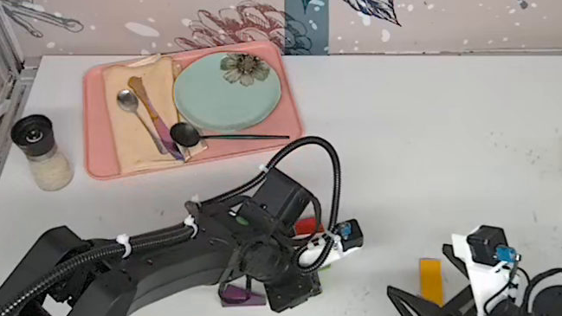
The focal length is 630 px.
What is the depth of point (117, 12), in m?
1.190
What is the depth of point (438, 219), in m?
1.001
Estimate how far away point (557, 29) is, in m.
1.232
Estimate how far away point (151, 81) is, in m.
1.189
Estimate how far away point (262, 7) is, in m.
1.191
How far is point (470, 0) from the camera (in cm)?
118.3
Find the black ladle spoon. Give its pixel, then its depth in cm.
(183, 135), 108.8 cm
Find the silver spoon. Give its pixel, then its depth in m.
(128, 98), 1.145 m
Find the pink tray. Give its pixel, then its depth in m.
(166, 106), 1.138 m
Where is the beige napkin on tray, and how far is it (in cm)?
(137, 153), 107.8 cm
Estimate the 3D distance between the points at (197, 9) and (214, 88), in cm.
15.6
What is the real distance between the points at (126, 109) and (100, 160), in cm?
11.1
